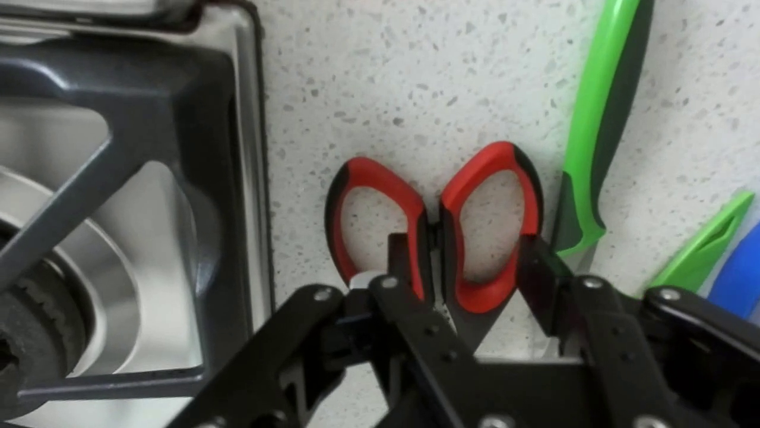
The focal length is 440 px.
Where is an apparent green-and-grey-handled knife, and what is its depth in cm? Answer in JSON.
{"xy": [610, 76], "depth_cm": 15.4}
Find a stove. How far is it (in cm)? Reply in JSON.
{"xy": [135, 263], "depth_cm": 22.9}
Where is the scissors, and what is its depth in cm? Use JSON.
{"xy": [473, 301], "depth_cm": 20.1}
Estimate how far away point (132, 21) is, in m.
0.129
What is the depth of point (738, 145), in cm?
18.5
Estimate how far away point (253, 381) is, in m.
0.088
